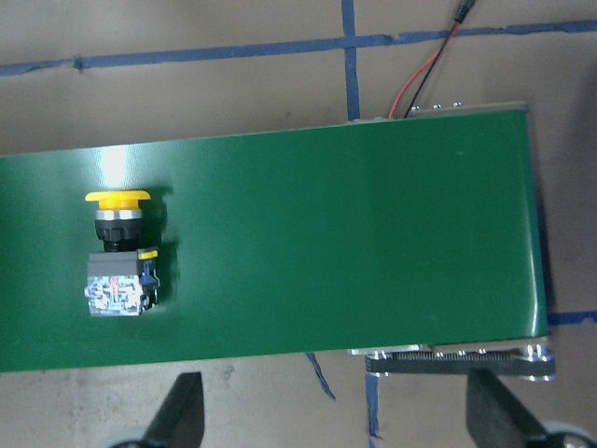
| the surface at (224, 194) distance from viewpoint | 30.0 cm |
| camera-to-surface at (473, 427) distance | 13.9 cm |
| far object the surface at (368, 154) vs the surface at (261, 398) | The surface at (261, 398) |
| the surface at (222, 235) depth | 29.9 cm |
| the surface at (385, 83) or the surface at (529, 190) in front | The surface at (529, 190) |
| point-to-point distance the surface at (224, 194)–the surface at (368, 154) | 10.3 cm |
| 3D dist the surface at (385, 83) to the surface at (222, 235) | 19.0 cm |
